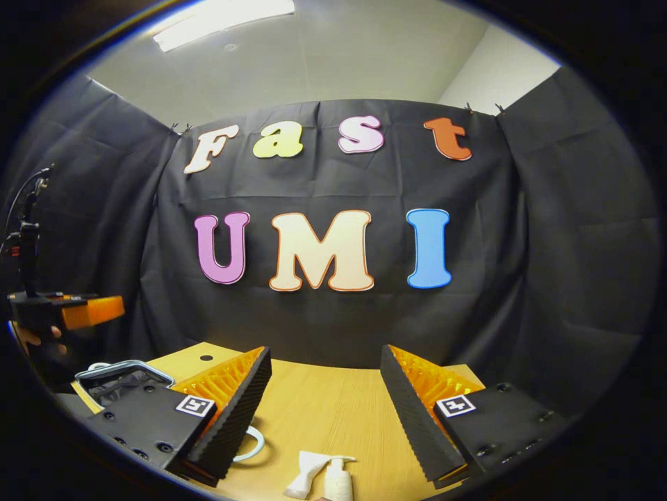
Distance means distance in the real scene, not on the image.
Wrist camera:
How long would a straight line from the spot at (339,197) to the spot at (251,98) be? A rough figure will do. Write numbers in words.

two hundred sixty-eight centimetres

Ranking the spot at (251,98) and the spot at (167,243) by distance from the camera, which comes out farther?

the spot at (251,98)

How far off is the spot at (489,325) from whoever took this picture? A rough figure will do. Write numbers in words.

seventy centimetres

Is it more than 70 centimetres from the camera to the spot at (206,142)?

yes

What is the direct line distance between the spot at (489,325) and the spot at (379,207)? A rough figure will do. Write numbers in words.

seventy-three centimetres

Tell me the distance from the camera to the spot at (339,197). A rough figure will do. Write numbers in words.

eighty-eight centimetres

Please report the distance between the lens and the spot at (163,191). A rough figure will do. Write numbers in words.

ninety-six centimetres

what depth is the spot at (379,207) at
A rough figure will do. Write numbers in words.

eighty-five centimetres

